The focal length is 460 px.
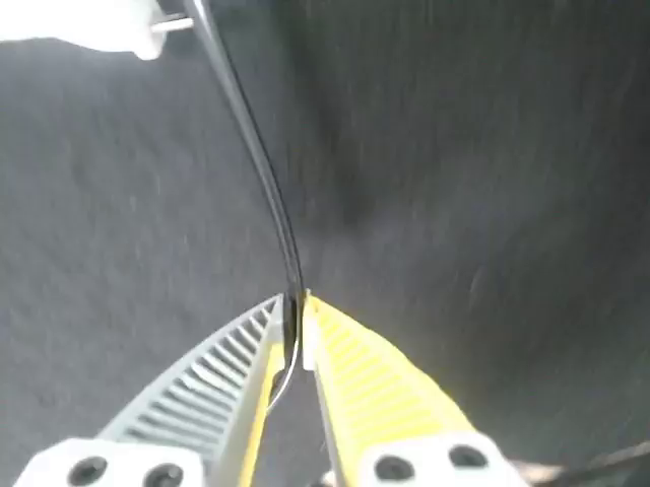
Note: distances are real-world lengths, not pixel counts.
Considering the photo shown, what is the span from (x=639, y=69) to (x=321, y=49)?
8.1 centimetres

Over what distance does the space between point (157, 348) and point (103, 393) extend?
33 mm

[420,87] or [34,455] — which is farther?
[34,455]

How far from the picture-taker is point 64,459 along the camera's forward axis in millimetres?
71

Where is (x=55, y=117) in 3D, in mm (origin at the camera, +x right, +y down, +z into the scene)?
(-68, -32, 122)

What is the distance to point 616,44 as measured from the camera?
114mm

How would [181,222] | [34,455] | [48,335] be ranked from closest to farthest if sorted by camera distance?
1. [181,222]
2. [48,335]
3. [34,455]

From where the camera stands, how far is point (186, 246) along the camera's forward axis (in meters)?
0.142

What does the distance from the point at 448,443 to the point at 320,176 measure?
7.8 centimetres

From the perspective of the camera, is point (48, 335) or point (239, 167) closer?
point (239, 167)

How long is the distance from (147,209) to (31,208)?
0.111 ft

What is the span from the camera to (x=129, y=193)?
0.133 meters

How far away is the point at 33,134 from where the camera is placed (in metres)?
0.125

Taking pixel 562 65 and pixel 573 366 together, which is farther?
pixel 573 366

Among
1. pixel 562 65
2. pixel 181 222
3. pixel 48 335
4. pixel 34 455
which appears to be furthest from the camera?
pixel 34 455

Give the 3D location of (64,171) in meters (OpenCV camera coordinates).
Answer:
(-0.070, -0.018, 0.130)

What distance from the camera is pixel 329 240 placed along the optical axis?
0.141m

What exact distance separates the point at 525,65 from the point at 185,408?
111 millimetres

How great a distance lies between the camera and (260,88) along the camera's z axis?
0.389 ft

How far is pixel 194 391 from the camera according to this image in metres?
0.090

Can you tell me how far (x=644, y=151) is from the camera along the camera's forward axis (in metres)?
0.127

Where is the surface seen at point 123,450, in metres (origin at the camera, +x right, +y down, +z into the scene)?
(-0.030, 0.034, 0.073)

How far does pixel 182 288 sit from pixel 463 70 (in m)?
0.105
